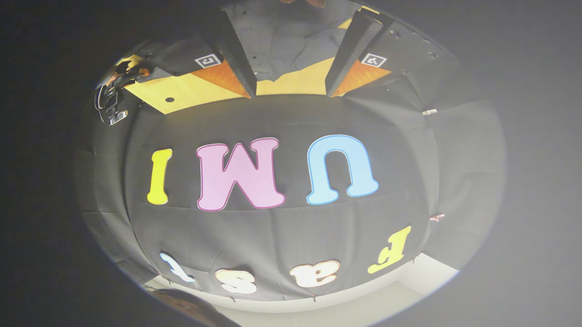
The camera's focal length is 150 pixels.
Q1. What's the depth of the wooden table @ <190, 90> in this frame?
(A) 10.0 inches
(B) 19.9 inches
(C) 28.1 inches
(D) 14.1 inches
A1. (B) 19.9 inches

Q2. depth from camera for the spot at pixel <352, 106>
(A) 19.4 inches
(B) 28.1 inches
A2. (B) 28.1 inches

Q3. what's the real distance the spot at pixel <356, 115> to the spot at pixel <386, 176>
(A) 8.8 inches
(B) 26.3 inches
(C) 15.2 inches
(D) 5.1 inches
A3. (C) 15.2 inches

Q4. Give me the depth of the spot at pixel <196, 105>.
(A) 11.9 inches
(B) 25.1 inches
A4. (B) 25.1 inches

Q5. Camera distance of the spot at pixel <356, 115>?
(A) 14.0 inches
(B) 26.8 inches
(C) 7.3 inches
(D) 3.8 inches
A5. (B) 26.8 inches

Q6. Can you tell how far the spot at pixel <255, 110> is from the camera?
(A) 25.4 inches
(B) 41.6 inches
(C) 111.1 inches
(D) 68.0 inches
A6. (A) 25.4 inches

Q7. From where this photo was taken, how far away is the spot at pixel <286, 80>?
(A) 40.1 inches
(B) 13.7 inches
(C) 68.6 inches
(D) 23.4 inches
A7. (D) 23.4 inches

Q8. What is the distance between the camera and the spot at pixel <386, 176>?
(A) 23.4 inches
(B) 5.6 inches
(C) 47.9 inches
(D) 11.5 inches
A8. (A) 23.4 inches

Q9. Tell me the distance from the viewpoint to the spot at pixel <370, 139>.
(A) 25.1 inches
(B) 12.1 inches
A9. (A) 25.1 inches

